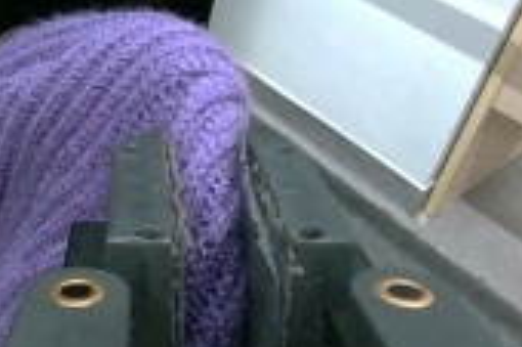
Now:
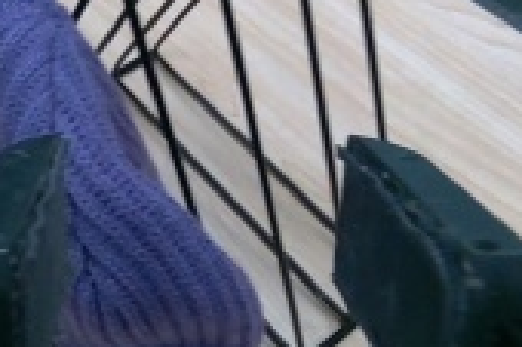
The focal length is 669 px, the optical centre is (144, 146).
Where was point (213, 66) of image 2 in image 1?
out of view
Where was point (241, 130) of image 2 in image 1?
out of view
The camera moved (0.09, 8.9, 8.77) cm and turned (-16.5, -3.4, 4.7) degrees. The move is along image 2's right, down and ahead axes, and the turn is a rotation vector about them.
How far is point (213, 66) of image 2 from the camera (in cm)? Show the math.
Same point in image 1: out of view, so can't triangulate
Depth by eye ~ 39.8 cm
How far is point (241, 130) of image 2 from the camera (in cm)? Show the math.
Same point in image 1: out of view, so can't triangulate
Depth by eye ~ 37.1 cm
